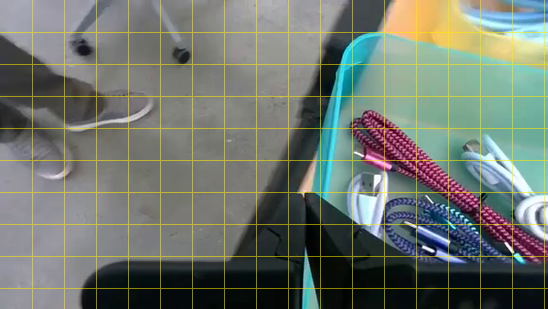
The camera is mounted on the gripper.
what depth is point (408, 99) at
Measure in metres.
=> Maybe 0.173 m.
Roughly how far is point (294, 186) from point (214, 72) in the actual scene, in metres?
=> I get 1.019 m.
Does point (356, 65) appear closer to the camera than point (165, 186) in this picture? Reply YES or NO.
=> YES
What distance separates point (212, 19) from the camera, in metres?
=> Close to 1.153 m.
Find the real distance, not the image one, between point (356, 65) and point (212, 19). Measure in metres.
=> Around 1.165 m, point to point.
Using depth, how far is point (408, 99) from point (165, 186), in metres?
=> Approximately 0.943 m.
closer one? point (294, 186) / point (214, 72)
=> Point (294, 186), by the look of it.
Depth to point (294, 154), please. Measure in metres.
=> I'd say 0.179 m.
